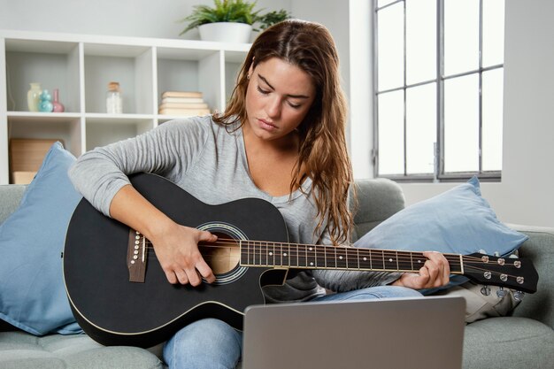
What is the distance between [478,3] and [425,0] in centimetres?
50

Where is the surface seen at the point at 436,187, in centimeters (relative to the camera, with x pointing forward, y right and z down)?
(336, 84, 1)

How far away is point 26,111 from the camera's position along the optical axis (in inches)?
153

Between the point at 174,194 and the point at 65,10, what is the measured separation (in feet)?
9.61

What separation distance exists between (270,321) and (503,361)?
991mm

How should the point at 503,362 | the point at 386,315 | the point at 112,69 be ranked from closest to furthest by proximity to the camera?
the point at 386,315, the point at 503,362, the point at 112,69

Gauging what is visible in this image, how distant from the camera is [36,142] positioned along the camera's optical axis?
3.86 m

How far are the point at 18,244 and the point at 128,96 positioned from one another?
2.64 metres

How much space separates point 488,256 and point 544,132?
1.25m

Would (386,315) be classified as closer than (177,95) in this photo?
Yes

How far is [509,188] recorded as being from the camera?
9.20ft

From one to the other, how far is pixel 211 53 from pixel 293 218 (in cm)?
269

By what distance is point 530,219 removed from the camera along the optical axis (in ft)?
8.77

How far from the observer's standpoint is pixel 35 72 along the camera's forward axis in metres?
3.96

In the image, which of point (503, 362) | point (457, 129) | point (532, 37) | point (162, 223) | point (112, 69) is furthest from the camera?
point (112, 69)

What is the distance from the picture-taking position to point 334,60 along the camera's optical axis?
166cm

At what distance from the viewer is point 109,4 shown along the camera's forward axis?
13.5 feet

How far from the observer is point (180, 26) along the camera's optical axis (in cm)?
430

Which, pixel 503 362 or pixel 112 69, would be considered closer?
pixel 503 362

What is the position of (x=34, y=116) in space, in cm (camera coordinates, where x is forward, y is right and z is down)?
(367, -139, -39)

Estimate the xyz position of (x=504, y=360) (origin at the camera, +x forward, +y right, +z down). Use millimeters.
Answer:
(1664, 592, 458)

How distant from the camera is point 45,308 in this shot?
167 centimetres
